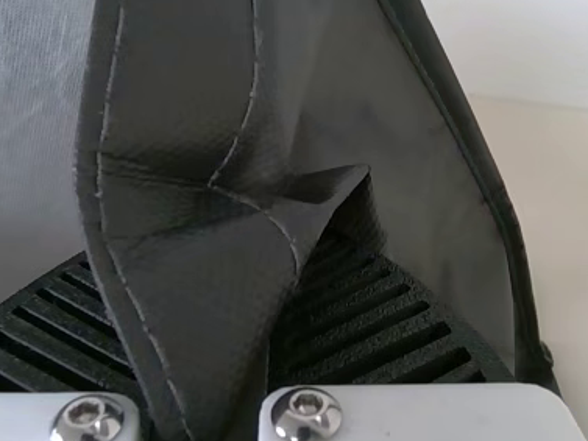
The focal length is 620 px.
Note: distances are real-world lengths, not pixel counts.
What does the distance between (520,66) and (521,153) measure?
0.06 metres

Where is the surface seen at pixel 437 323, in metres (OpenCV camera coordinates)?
(0.020, 0.014, 0.087)

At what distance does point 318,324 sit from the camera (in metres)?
0.09

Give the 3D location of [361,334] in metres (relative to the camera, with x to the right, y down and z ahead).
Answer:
(0.009, 0.016, 0.087)

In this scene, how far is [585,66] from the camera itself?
417 mm

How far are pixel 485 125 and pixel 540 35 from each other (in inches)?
3.53

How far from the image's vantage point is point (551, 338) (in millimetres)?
386

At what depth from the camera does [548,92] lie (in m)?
0.46

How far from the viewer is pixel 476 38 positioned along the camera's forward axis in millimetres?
443

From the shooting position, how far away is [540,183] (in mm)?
441

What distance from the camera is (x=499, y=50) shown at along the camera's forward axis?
0.44 meters

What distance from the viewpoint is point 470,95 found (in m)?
0.50

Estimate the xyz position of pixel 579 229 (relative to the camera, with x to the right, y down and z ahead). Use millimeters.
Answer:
(191, 6, 413)

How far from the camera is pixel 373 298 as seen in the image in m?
0.09
